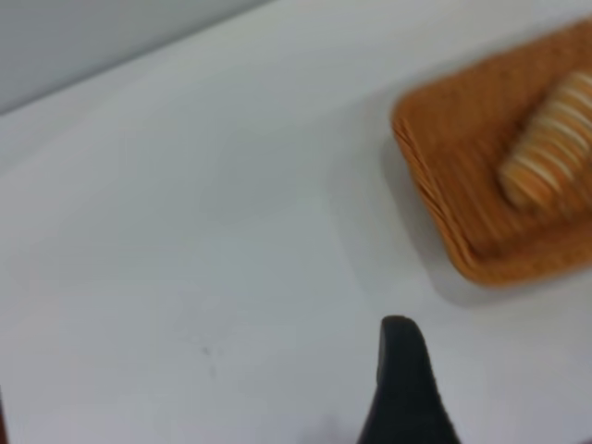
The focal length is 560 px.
Report the depth value at point (433,331).
(A) 542 mm
(B) 347 mm
Answer: (A) 542 mm
Tell me how far into the scene the bread located at (546,154) sits, measured from the camera.
(A) 1103 mm
(B) 521 mm
Answer: (B) 521 mm
Checking: how far is the bread located at (546,154) from the basket located at (443,176)?
(A) 655 mm
(B) 97 mm
(C) 346 mm
(D) 183 mm
Answer: (B) 97 mm
From this vantage point, how far off is the basket located at (443,176)?
(A) 574 mm
(B) 1257 mm
Answer: (A) 574 mm
Can you tell if point (50,129) is more than 1000 mm away from the camera?
(A) Yes
(B) No
Answer: (B) No
What is the direct line distance between point (421,104) and point (416,322)?
(A) 58 mm
(B) 110 mm
(C) 31 mm
(D) 207 mm
Answer: (D) 207 mm
Estimate the distance that separates point (50,129) and point (218,425).
(A) 745 mm
(B) 401 mm
Answer: (B) 401 mm
